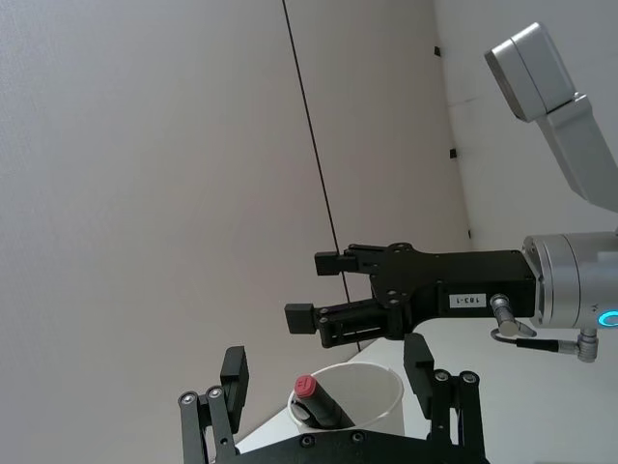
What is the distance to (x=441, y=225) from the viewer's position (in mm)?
744

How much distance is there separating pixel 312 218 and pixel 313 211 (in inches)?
0.42

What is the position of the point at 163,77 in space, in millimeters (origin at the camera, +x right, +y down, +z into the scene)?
(-150, -152, 386)

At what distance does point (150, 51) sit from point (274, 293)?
0.30 m

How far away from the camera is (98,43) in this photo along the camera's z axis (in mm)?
347

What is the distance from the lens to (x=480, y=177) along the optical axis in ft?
2.48

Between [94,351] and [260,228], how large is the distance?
0.21 metres

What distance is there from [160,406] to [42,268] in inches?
6.76

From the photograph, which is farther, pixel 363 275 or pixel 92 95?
pixel 363 275

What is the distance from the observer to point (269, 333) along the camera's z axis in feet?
1.52

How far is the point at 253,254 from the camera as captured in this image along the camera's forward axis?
45.2 centimetres

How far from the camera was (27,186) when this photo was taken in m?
0.31

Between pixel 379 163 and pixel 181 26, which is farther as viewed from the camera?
pixel 379 163

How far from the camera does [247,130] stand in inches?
17.77

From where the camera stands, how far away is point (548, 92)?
0.647ft

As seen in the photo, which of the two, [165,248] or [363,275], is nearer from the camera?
[165,248]

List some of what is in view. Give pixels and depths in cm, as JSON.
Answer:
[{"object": "cup", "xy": [372, 406], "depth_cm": 31.6}, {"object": "pen", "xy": [319, 402], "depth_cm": 23.9}]

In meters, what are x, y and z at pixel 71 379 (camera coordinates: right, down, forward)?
(-0.205, 0.131, 0.323)
